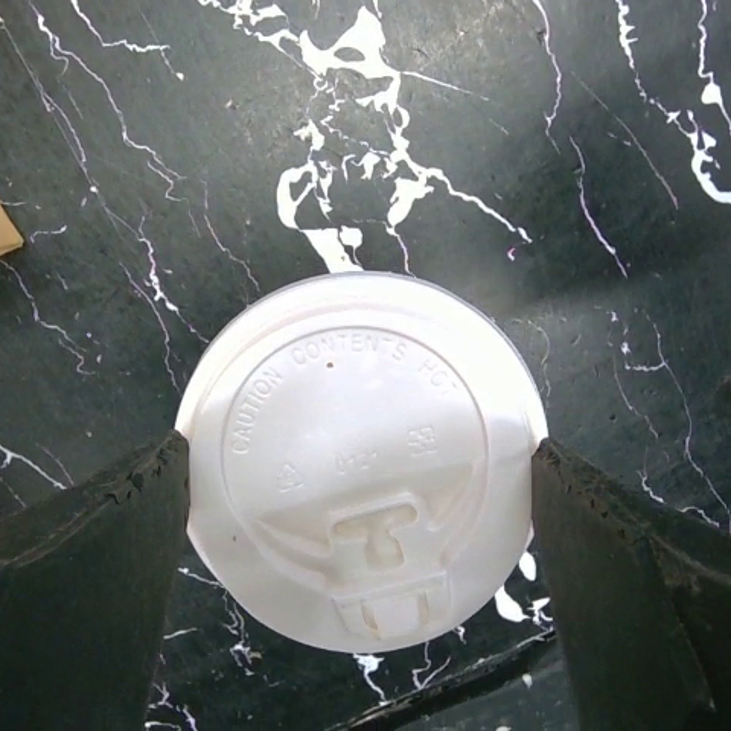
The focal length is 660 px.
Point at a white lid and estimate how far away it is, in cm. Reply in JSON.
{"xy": [358, 451], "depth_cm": 14.5}
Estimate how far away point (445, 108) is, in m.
0.224
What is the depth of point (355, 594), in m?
0.147
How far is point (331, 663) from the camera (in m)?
0.278
